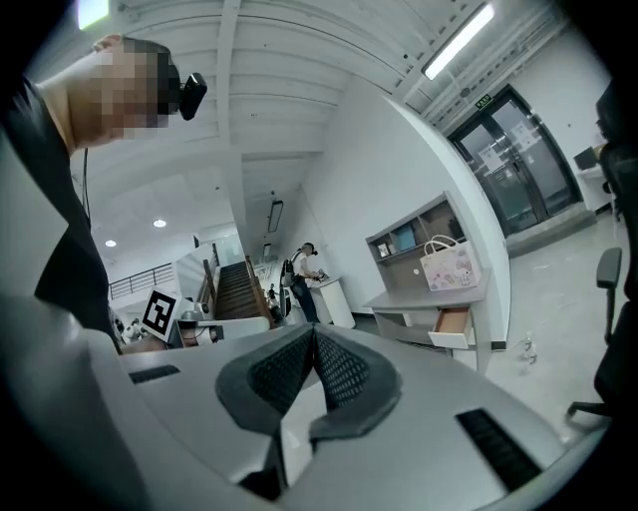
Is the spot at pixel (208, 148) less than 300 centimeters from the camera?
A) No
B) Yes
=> B)
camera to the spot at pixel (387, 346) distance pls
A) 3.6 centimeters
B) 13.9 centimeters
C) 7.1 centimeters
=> C)
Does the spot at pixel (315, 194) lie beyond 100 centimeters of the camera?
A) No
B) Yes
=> B)
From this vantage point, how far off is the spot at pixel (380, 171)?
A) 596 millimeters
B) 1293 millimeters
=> B)
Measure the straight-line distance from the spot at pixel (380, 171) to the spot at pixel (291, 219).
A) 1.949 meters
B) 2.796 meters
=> B)
